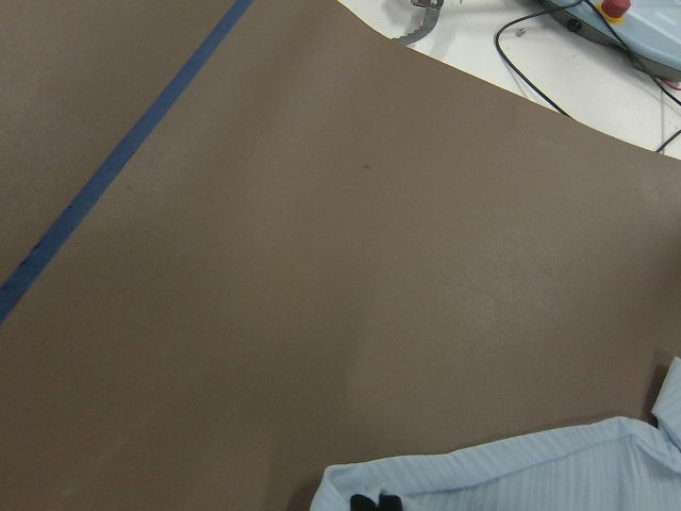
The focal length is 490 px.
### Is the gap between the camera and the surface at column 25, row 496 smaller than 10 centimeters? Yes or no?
No.

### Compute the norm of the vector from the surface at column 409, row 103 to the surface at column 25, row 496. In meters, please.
Somewhere around 0.288 meters.

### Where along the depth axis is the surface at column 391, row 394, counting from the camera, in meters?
Roughly 0.231 meters from the viewpoint.

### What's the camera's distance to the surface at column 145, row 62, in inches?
About 11.5 inches.

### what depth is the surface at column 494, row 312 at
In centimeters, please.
26.5 centimeters or so.

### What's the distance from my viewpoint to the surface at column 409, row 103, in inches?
It's about 12.8 inches away.

